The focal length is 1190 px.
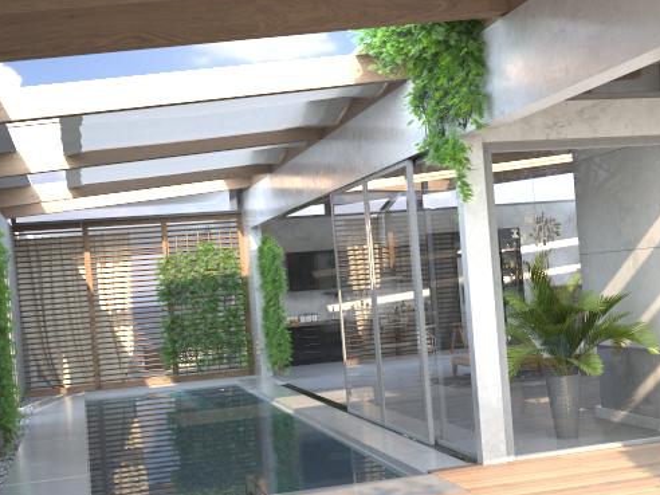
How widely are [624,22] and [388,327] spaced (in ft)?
20.8

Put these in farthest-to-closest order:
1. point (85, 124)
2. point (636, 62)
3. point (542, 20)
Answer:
point (85, 124) → point (542, 20) → point (636, 62)

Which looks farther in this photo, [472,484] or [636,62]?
[472,484]

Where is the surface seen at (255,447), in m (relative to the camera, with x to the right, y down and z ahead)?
(-0.78, 2.13, 12.77)

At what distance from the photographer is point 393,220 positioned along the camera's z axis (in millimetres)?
11980

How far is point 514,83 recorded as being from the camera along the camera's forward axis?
8.38 m

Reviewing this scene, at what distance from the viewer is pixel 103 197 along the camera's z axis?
21135 mm

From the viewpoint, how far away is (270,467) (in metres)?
11.2

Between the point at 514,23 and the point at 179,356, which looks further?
the point at 179,356

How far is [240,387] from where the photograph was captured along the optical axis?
20.9m

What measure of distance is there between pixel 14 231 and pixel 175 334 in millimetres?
3375

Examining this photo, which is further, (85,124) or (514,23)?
(85,124)

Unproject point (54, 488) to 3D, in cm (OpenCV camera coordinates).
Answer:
(-239, 211, 1067)

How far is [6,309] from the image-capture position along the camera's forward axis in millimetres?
13911

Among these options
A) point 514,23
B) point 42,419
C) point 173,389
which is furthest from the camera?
point 173,389

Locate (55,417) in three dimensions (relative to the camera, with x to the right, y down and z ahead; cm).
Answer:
(-386, 243, 1740)

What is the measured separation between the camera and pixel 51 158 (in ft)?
47.6

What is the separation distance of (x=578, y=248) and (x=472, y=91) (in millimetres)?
1911

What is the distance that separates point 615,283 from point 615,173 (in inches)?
37.3

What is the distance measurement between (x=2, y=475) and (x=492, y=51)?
6452mm

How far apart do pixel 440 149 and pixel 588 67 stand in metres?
2.68

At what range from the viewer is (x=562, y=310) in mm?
9910

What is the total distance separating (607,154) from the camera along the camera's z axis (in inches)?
396
